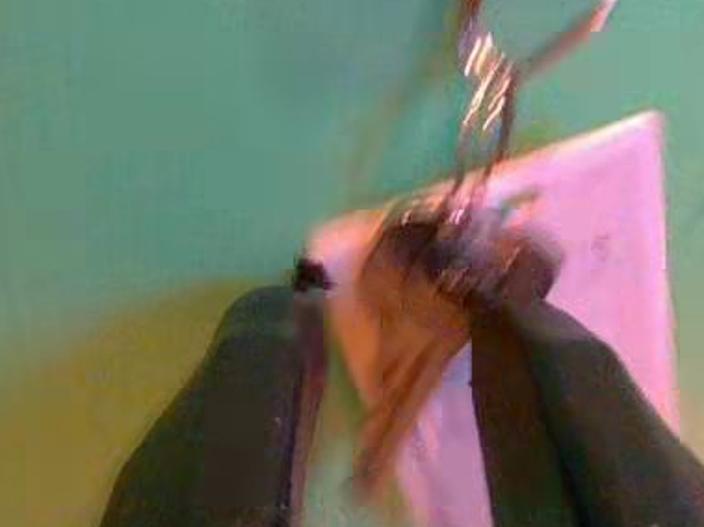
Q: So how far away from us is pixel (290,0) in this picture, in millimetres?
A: 88 millimetres.
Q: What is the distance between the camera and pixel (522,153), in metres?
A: 0.115 metres.
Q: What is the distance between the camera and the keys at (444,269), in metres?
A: 0.106 metres.
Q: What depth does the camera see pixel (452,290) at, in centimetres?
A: 10.6 centimetres.
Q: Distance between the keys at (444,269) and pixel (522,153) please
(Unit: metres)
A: 0.024 metres.
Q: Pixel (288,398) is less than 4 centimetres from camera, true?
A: No.
